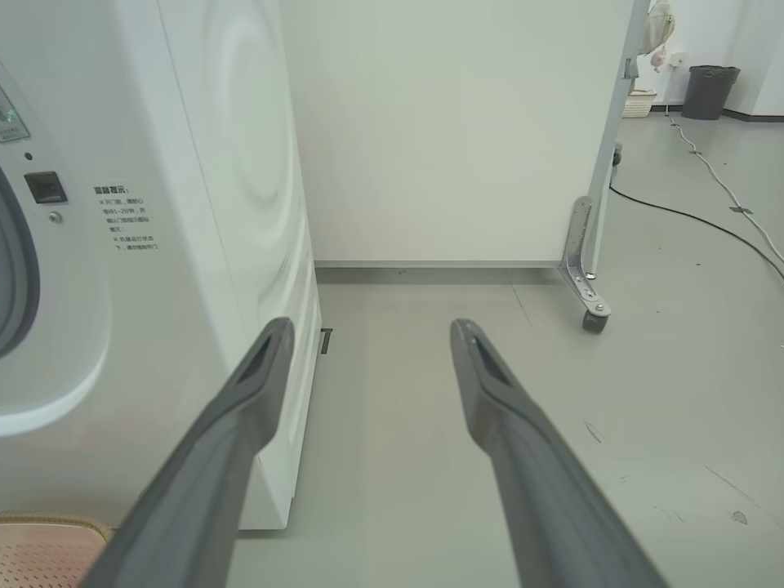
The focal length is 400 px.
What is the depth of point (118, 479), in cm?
42.2
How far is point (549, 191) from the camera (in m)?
0.82
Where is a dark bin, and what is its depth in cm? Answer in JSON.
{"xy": [713, 78], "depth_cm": 234.1}
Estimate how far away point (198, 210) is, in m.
0.28
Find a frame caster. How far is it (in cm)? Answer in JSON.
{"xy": [597, 311], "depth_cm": 78.1}
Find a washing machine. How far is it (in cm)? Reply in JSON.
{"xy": [74, 254], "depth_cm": 28.8}
